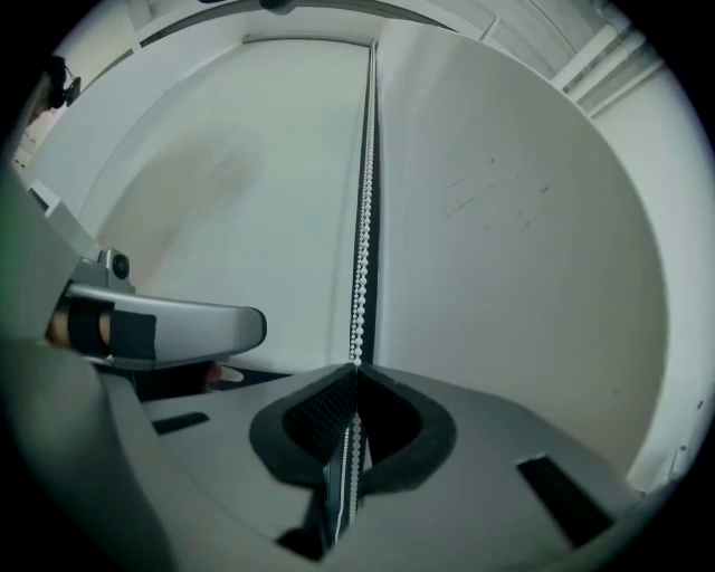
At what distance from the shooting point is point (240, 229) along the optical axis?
186mm

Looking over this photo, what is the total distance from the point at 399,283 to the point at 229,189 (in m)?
0.26

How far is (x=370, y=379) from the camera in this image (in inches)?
3.40

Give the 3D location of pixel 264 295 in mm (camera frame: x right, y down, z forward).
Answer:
(-111, 14, 184)

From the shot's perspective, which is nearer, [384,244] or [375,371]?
[375,371]

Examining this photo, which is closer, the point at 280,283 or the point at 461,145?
the point at 461,145

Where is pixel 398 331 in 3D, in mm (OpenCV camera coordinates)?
(39, 47, 161)

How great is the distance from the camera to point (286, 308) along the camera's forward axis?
18.8 centimetres

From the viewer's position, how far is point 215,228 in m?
0.18

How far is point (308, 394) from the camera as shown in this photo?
0.07 metres

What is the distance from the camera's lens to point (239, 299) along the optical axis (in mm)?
176

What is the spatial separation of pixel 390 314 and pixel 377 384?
0.348ft

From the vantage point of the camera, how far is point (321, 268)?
8.05 inches

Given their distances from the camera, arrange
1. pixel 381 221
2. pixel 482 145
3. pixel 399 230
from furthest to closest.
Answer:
1. pixel 381 221
2. pixel 399 230
3. pixel 482 145

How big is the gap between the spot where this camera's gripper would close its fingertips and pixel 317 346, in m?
0.10

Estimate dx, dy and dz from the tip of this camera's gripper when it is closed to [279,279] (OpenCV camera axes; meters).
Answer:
(-0.087, -0.057, 0.084)

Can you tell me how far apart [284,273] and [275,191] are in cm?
11.9

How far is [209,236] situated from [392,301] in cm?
24.6

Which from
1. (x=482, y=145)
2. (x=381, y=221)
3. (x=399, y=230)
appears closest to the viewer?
(x=482, y=145)

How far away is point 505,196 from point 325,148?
0.28 m

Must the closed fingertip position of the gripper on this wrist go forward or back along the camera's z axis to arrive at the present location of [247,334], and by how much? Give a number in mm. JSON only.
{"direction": "back", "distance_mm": 32}

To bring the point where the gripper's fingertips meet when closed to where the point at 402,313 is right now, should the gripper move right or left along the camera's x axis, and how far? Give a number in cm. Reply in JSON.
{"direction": "right", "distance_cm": 4.9}

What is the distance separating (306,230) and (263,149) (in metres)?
0.17

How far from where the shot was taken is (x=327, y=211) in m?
0.22

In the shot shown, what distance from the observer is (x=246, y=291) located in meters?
0.18

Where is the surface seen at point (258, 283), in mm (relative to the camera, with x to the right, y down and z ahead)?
(-119, 0, 184)
